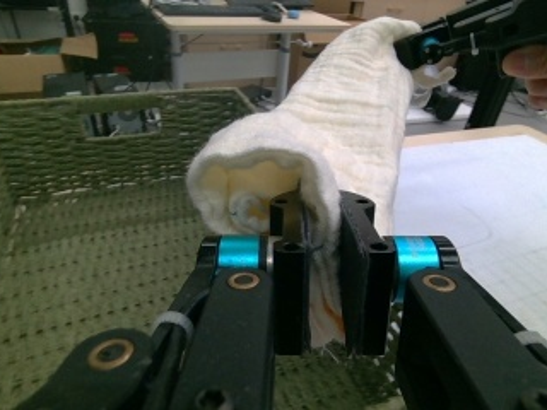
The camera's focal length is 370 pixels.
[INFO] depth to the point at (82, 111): 392 mm
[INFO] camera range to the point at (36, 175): 409 mm
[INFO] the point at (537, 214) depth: 485 mm
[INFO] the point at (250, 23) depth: 1483 mm
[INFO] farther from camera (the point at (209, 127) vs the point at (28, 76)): The point at (28, 76)
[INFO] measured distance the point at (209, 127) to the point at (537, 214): 446 mm
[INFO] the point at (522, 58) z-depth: 255 mm
